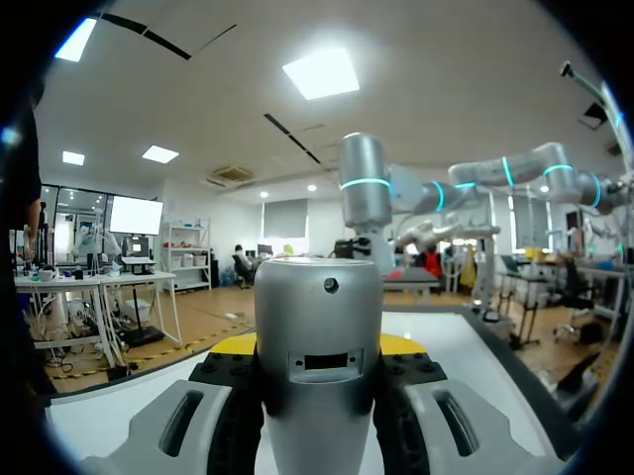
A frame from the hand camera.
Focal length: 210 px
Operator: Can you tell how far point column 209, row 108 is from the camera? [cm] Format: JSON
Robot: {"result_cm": 183.8}
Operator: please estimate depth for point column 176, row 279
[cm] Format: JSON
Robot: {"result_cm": 389.7}
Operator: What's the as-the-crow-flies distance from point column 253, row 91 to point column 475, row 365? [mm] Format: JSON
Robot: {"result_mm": 2567}
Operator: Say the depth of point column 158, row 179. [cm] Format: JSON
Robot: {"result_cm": 365.5}
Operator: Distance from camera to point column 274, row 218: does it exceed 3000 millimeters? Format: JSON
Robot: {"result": true}
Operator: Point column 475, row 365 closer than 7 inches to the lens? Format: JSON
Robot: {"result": false}
